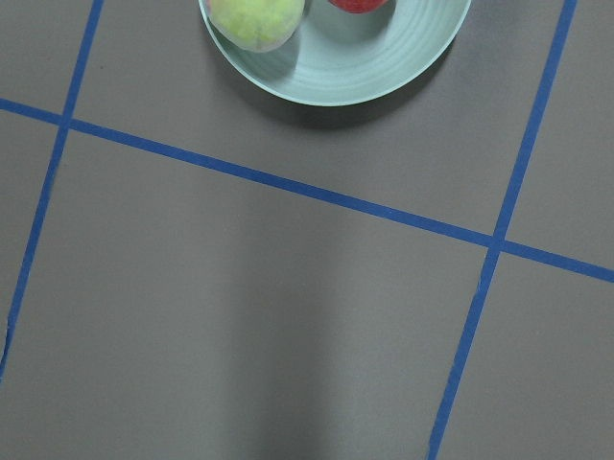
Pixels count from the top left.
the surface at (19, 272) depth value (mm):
424
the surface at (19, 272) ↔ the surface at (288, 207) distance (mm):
268
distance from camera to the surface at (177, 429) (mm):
411
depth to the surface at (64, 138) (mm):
418
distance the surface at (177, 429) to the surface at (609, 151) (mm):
452
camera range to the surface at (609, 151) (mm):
368
